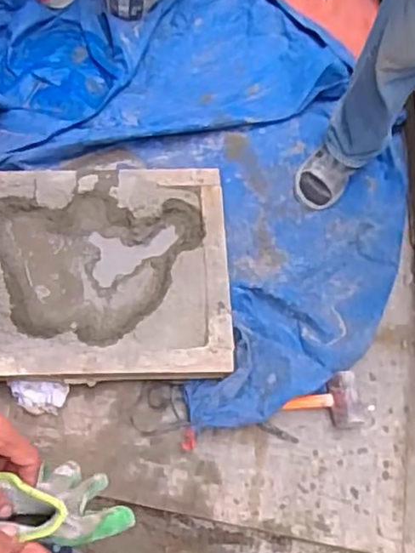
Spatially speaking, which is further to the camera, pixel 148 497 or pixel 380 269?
pixel 380 269

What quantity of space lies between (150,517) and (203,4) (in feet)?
4.191

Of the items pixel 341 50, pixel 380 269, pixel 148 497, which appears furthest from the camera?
pixel 341 50

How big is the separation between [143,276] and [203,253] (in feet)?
0.470

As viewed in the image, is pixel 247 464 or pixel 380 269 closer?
pixel 247 464

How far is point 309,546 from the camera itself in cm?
133.2

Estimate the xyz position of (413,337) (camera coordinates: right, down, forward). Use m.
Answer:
(0.439, 0.137, 1.525)

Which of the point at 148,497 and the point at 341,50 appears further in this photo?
the point at 341,50

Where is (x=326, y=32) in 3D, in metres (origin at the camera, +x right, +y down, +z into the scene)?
(0.283, -0.607, 1.729)

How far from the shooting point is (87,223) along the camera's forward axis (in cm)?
145.1

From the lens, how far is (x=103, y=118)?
1572 millimetres

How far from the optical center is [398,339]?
1525 millimetres

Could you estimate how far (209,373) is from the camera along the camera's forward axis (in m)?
1.344

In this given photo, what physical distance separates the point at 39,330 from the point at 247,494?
545 millimetres

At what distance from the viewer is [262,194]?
159.6cm

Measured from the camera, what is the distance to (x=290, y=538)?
4.363 ft

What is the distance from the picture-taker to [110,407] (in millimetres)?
1367

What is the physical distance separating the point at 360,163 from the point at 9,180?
806mm

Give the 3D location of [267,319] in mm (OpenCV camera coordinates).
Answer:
(122, 97, 1467)

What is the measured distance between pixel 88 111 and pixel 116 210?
0.294 meters

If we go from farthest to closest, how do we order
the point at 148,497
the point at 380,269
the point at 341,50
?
the point at 341,50 → the point at 380,269 → the point at 148,497

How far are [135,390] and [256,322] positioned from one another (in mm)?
308

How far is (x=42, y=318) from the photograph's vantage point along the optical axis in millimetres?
1340
